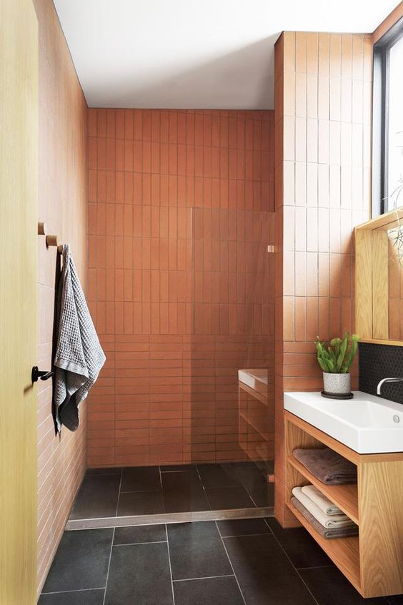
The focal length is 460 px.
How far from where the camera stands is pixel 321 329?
2527 millimetres

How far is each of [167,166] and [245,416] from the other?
1.98 meters

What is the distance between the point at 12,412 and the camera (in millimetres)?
1211

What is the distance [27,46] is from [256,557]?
7.46 ft

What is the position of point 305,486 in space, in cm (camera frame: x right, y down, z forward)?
(53, 93, 233)

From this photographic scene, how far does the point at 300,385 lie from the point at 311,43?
1.87 metres

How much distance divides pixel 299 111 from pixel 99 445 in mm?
2632

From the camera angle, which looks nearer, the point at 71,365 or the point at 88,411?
the point at 71,365

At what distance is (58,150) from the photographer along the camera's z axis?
7.70ft

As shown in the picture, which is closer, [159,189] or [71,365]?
[71,365]

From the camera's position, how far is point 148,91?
3176 millimetres

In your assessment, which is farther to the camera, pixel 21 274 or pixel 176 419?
pixel 176 419

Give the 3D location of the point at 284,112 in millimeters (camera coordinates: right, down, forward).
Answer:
(454, -1035, 2504)

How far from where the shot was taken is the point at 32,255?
1.46m

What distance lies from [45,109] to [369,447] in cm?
195

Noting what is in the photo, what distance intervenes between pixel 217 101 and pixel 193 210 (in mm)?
1304

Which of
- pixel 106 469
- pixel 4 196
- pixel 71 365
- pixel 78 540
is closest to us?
pixel 4 196

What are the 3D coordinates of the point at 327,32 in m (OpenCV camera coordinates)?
(0.69, -1.48, 2.52)

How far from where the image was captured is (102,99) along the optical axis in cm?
330

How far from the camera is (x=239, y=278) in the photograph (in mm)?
2531

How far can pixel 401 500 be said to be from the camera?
66.5 inches

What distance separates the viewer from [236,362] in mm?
2545

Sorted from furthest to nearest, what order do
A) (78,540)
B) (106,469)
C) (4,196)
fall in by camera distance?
(106,469) → (78,540) → (4,196)
